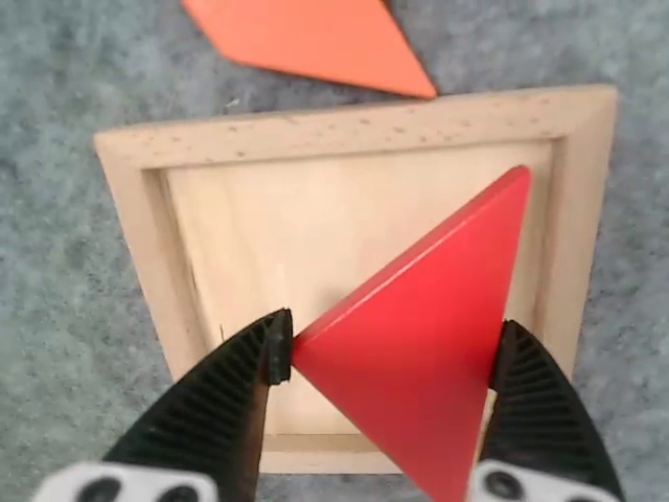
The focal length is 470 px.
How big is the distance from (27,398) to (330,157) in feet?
0.473

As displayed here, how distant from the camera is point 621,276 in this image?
0.142 meters

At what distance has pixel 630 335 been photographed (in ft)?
0.497

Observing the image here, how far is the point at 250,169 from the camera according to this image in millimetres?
129

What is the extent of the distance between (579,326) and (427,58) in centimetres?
8.9

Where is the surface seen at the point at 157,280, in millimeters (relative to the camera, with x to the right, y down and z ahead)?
(-55, 9, 140)

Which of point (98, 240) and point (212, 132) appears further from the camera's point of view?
point (98, 240)

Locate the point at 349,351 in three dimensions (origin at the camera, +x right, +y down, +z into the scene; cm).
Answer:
(0.1, 2.5, 11.5)

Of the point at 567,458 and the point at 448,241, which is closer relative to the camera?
the point at 567,458

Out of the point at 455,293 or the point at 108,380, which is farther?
the point at 108,380

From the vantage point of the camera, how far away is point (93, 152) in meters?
0.129

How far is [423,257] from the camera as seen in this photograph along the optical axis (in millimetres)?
106

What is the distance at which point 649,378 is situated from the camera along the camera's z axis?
0.522ft

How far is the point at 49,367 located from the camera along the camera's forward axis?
0.164 meters

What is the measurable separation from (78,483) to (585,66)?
0.442ft

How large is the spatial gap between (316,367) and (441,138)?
6.4 centimetres

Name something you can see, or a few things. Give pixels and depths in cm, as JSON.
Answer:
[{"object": "square wooden tray", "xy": [345, 128], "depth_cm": 11.5}, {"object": "red triangle", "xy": [429, 335], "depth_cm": 11.4}, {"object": "orange parallelogram", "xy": [315, 36], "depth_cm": 10.6}]

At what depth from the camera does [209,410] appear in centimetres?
9.0
